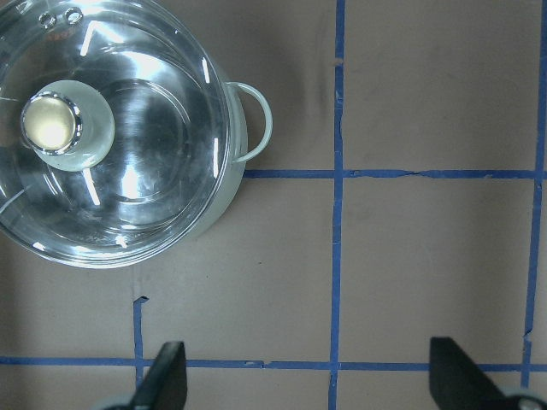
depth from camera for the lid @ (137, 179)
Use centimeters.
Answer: Roughly 38.5 centimeters.
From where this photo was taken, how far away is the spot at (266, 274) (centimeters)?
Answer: Roughly 47.9 centimeters.
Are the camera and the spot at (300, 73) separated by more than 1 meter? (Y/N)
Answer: N.
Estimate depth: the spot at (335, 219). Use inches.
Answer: Roughly 18.6 inches.
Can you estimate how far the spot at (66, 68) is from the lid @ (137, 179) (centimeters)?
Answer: Roughly 13.6 centimeters.
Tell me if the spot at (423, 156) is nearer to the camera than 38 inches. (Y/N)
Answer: Y.
